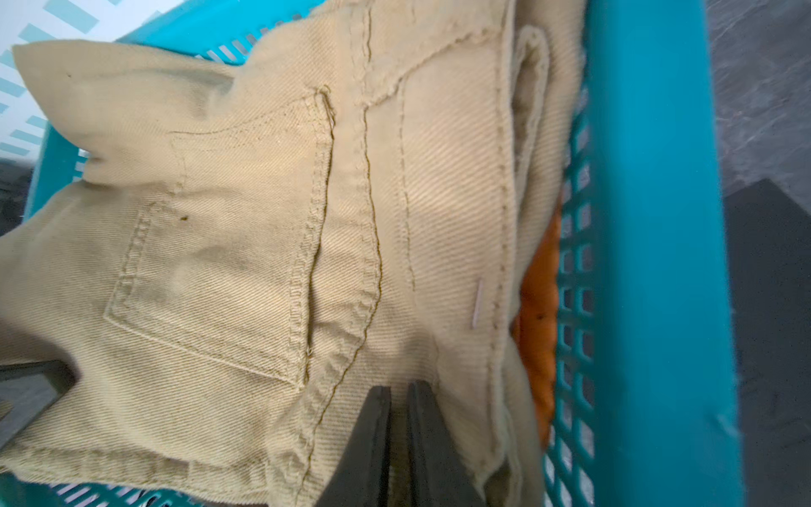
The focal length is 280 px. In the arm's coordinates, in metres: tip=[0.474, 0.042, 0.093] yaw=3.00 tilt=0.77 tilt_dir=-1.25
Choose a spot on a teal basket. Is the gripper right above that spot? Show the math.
Teal basket: at (626, 271)
Going straight down, the gripper lands at: (401, 410)
Error right in the picture ≈ 0.060 m
Error up in the picture ≈ 0.038 m
Picture right, in the arm's axes = (cos(yaw), sin(yaw)) = (cos(3.00), sin(3.00)) = (-0.990, 0.141)
Picture up, in the arm's axes = (-sin(yaw), cos(yaw)) = (-0.141, -0.990)
Move = error right × picture right + error up × picture up = 0.060 × (-0.990, 0.141) + 0.038 × (-0.141, -0.990) = (-0.065, -0.029) m
Target = tip + move = (0.474, 0.042) + (-0.065, -0.029) = (0.409, 0.013) m
Length of the move = √((-0.065)² + (-0.029)²) = 0.071 m
Lined up (within 0.02 m)? 0.071 ≥ 0.02, so no
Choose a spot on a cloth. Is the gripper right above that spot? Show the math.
Cloth: at (283, 252)
Going straight down, the gripper lands at: (401, 410)
Error right in the picture ≈ -0.064 m
Error up in the picture ≈ 0.055 m
Picture right, in the arm's axes = (cos(yaw), sin(yaw)) = (cos(3.00), sin(3.00)) = (-0.990, 0.141)
Picture up, in the arm's axes = (-sin(yaw), cos(yaw)) = (-0.141, -0.990)
Move = error right × picture right + error up × picture up = -0.064 × (-0.990, 0.141) + 0.055 × (-0.141, -0.990) = (0.056, -0.063) m
Target = tip + move = (0.474, 0.042) + (0.056, -0.063) = (0.530, -0.021) m
Length of the move = √(0.056² + (-0.063)²) = 0.084 m
Lined up (within 0.02 m)? 0.084 ≥ 0.02, so no
